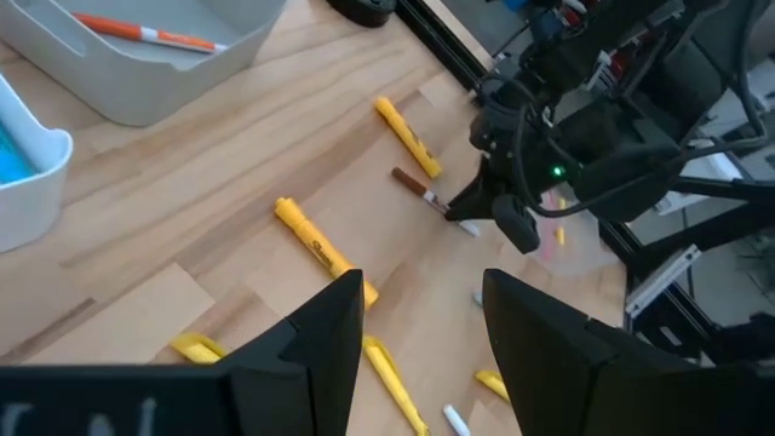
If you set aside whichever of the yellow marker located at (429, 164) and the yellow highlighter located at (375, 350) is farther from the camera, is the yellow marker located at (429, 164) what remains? no
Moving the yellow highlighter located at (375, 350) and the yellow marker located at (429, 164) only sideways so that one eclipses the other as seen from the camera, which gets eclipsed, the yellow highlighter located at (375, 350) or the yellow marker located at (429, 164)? the yellow marker
